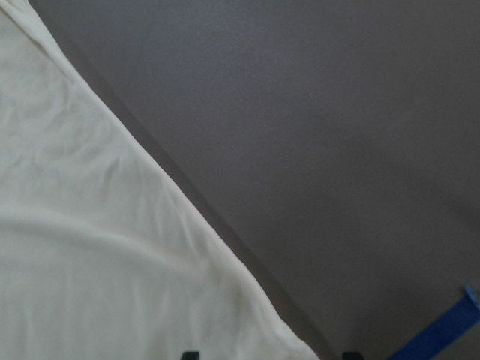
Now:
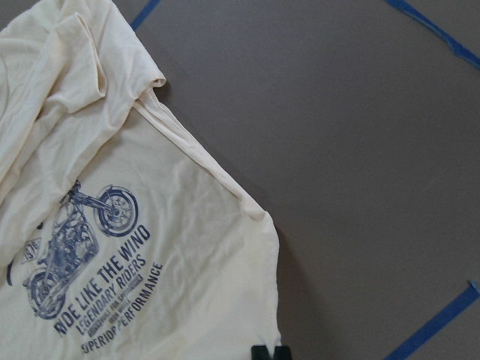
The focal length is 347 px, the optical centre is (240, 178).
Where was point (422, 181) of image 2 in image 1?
[381, 110]
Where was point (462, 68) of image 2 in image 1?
out of view
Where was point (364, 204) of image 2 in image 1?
[287, 145]
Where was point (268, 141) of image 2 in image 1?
[164, 55]
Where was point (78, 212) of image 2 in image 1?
out of view
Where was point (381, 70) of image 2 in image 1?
out of view
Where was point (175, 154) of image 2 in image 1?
[38, 73]
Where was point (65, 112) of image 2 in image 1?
out of view
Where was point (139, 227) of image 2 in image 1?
out of view
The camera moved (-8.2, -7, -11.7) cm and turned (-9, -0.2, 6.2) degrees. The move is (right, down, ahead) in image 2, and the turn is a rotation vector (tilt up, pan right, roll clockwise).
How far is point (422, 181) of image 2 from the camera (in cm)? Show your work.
Same point in image 1: (381, 110)
Lens distortion: small
Corrected for the turn = (381, 110) rotated by (9, 0.2, -6.2) degrees = (378, 35)
Parallax in y = 35 - 181 = -146 px
Pixels from centre = 35 - 178 = -143 px
Depth = (focal length * move down - pixels from centre * move ahead) / parallax = (347 * (-7) - (-143) * (-11.7)) / (-146) = (-2429 - 1673.1) / (-146) = -4102.1 / (-146) = 28.1 cm
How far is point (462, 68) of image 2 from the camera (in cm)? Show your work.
Same point in image 1: out of view, so can't triangulate
Depth ~ 27.9 cm
